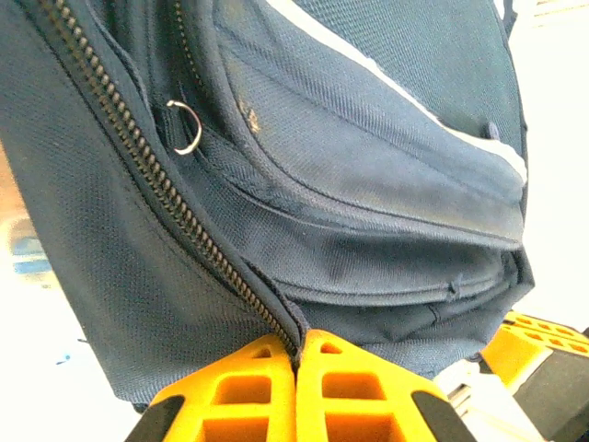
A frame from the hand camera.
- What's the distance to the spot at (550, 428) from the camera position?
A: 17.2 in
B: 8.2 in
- B
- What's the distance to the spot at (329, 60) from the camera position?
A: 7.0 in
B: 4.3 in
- B
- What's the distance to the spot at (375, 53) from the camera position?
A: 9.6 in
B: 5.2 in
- B
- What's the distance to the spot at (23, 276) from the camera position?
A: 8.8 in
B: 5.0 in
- B
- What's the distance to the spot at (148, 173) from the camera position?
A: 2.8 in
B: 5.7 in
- A
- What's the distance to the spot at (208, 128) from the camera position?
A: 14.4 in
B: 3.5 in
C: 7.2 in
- B
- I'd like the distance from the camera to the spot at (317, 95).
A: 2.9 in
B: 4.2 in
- B
